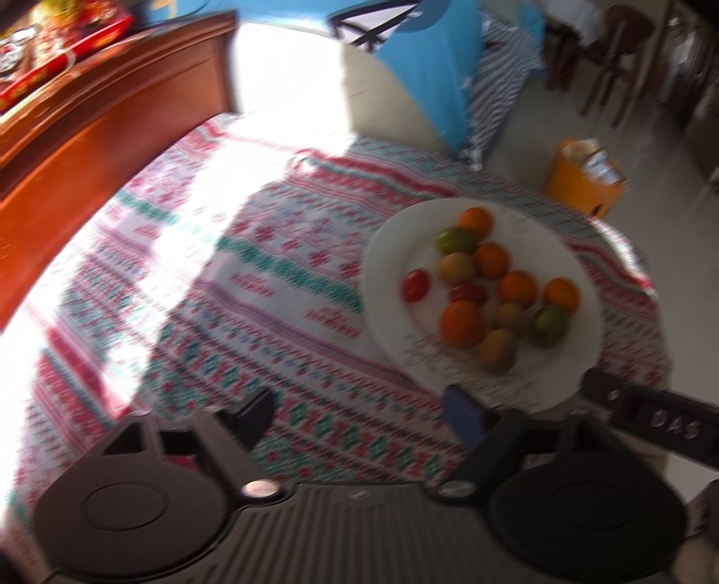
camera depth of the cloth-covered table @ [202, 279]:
250 mm
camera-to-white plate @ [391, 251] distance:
262 mm
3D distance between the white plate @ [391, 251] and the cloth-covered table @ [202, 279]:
154 mm
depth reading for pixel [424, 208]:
288 mm
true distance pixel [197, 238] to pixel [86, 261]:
126 mm
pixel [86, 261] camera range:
247 mm
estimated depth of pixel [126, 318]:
224 mm
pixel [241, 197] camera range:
305 mm
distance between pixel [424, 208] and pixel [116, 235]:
305 mm
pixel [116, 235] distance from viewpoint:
267 mm
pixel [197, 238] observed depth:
271 mm
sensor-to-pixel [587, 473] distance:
56 mm
